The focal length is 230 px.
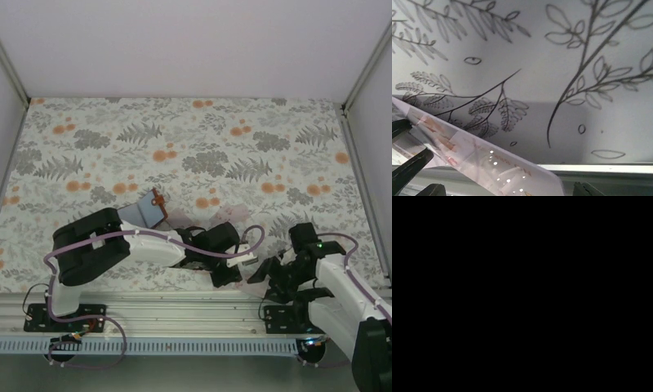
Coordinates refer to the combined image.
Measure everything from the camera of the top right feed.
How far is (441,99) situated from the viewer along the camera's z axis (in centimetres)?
8.3

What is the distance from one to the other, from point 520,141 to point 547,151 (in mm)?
10

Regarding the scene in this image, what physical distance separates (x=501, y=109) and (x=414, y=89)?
3.7 centimetres

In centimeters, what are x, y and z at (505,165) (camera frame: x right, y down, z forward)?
(-0.7, 2.8, 9.4)

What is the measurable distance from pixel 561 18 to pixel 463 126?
0.203ft

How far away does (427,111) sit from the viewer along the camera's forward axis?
0.311 ft

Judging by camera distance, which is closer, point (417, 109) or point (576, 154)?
point (576, 154)

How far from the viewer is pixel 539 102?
0.062 meters

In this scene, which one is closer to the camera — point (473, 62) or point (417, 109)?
point (473, 62)

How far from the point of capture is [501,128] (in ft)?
0.261

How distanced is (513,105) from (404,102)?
57 millimetres

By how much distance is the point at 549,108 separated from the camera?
6.2cm

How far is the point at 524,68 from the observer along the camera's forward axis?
56mm

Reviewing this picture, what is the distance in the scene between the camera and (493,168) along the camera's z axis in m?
0.103

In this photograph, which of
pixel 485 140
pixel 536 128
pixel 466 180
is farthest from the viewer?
pixel 466 180

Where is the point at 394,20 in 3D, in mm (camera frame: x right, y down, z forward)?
(-35, -21, 62)

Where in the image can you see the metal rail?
(629, 169)

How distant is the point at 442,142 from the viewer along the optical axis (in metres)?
0.109
